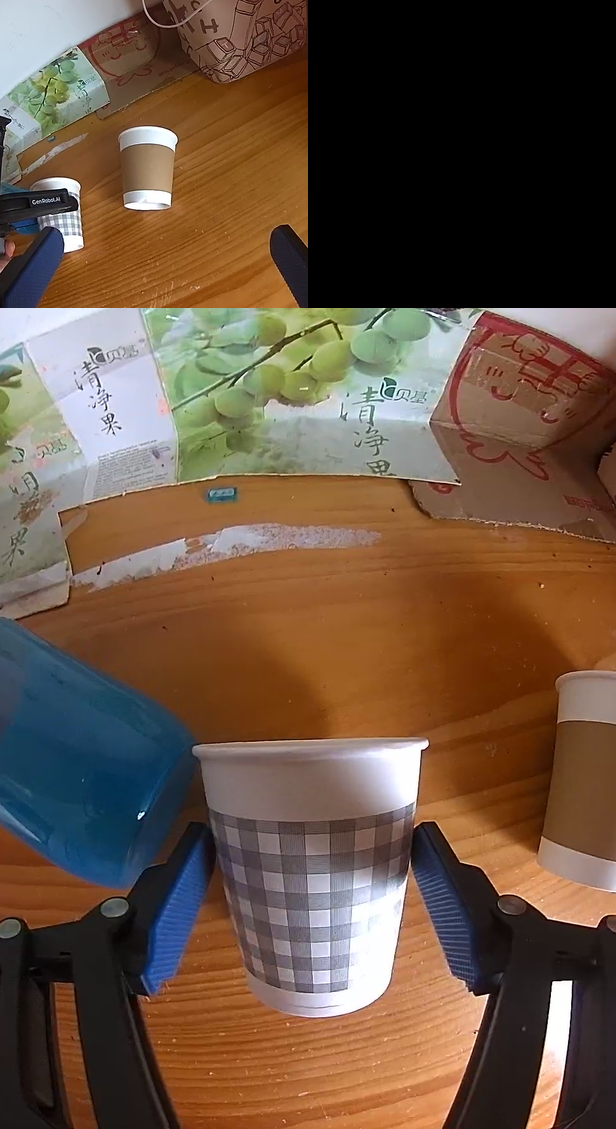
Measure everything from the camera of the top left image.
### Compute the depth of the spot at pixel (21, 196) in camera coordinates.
186mm

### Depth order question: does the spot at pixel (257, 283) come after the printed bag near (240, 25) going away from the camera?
no

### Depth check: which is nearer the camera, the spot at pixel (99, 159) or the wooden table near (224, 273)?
the wooden table near (224, 273)

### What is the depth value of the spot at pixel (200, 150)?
319mm

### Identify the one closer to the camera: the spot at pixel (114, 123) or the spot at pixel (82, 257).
the spot at pixel (82, 257)

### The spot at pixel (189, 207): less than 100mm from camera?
no

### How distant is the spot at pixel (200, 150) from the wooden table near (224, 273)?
158mm

